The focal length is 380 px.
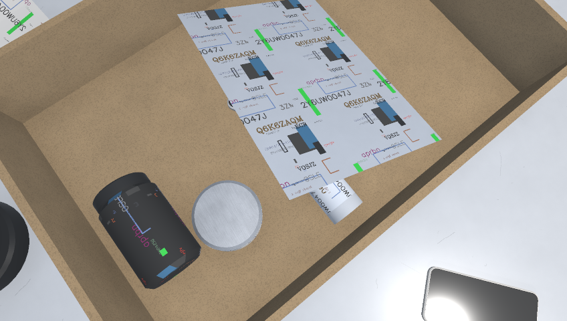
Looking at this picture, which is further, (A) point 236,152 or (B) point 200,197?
(A) point 236,152

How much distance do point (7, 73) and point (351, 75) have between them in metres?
0.40

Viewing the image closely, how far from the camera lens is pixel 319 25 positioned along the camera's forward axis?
52.9cm

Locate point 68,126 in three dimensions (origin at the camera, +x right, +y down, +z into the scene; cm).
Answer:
(-28.8, -4.5, 50.3)

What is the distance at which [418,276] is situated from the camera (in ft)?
1.57

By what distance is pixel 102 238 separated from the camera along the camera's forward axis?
46.9cm

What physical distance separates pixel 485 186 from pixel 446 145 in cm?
7.5

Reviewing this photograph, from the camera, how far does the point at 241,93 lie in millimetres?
420

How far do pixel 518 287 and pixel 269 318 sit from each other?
33.6 cm

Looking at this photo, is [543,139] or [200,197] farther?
[543,139]

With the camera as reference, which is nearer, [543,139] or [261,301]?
[261,301]

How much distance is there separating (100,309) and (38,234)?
9.2cm

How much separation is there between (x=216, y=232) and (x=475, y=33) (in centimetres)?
46.1

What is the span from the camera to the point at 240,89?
16.69 inches

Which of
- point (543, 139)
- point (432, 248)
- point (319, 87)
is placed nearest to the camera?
point (319, 87)

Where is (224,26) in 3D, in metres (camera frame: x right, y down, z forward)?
(-0.077, -0.174, 0.486)

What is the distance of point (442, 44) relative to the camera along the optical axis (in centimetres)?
56.1

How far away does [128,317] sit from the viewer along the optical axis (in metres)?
0.39

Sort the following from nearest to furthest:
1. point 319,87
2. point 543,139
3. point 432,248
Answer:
point 319,87 → point 432,248 → point 543,139

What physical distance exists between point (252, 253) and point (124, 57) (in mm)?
324

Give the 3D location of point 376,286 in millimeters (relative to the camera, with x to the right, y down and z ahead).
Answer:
(117, 159, 473)

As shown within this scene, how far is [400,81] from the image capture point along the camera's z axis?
1.780ft

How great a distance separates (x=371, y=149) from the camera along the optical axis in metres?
0.41
